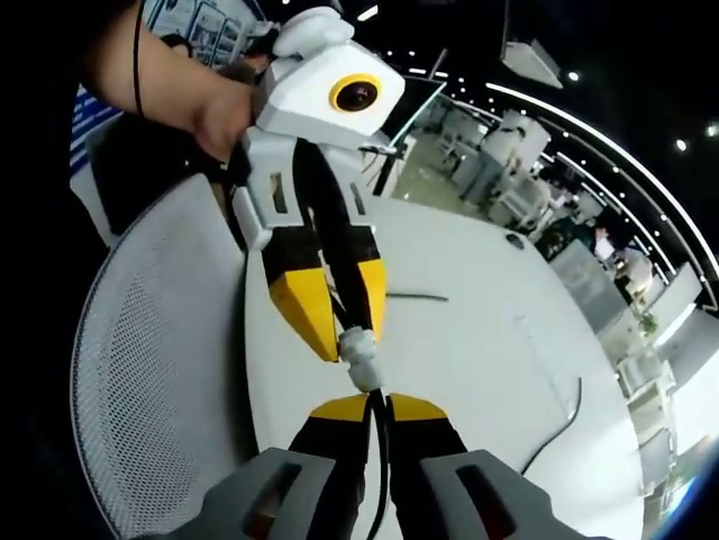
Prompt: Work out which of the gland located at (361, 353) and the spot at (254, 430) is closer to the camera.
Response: the gland located at (361, 353)

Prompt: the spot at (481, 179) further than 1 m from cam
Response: yes

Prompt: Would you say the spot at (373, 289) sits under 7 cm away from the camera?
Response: no

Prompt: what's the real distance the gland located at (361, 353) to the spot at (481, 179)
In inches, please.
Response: 150.3 in

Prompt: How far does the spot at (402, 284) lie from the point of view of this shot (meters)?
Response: 0.443 m

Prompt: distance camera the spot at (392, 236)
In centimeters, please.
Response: 54.5 cm

